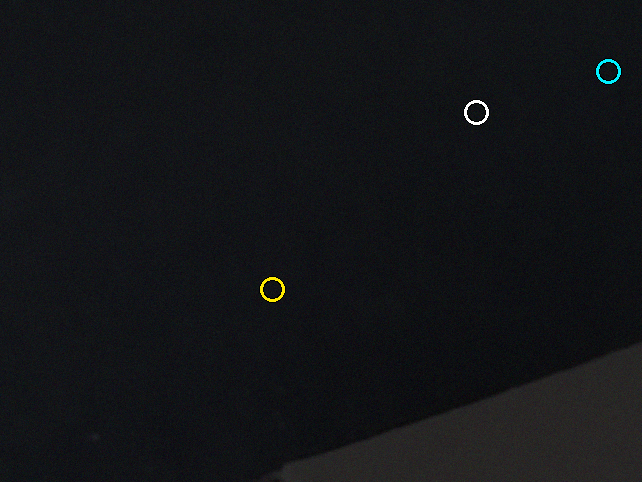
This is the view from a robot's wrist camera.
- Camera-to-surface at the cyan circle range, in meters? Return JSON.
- {"value_m": 0.385}
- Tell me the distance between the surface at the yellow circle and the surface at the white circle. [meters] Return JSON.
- {"value_m": 0.093}
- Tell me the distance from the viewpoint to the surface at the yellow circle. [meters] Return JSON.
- {"value_m": 0.334}
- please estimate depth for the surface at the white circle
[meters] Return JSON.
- {"value_m": 0.369}
